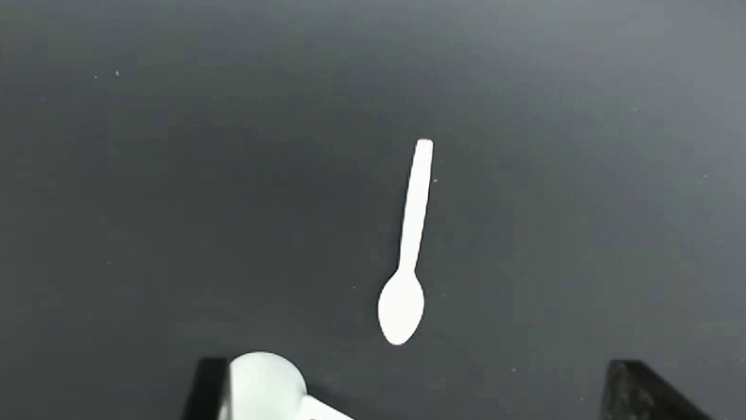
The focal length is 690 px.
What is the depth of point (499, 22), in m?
0.431
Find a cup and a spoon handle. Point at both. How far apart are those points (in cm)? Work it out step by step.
Cup: at (269, 411), depth ≈ 44.3 cm
Spoon handle: at (423, 152), depth ≈ 46.6 cm
Difference in the image plane ≈ 20.0 cm
Depth difference = 46.6 - 44.3 = 2.3 cm
Total distance = √(difference in the image plane² + depth difference²) = √(20.0² + 2.3²) = 20.1 cm
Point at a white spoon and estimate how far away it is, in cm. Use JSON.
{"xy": [403, 300], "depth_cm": 50.7}
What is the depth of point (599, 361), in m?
0.518
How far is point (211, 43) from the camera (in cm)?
44.9
